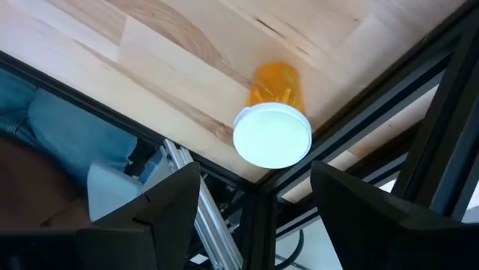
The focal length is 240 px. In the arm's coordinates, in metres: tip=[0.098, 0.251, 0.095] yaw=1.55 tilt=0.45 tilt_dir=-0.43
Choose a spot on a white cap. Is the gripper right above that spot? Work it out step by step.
White cap: at (273, 131)
Spot straight below the gripper: (269, 120)
Gap right in the picture ≈ 0.003 m
Gap up in the picture ≈ -0.007 m
Picture right, in the arm's axes = (cos(yaw), sin(yaw)) = (cos(1.55), sin(1.55)) = (0.021, 1.000)
Picture up, in the arm's axes = (-sin(yaw), cos(yaw)) = (-1.000, 0.021)
Move = gap right × picture right + gap up × picture up = 0.003 × (0.021, 1.000) + (-0.007) × (-1.000, 0.021) = (0.007, 0.003) m
New position = tip + move = (0.098, 0.251) + (0.007, 0.003) = (0.105, 0.254) m
Length of the move = √(0.007² + 0.003²) = 0.008 m
Lined up (within 0.02 m)? 0.008 < 0.02, so yes
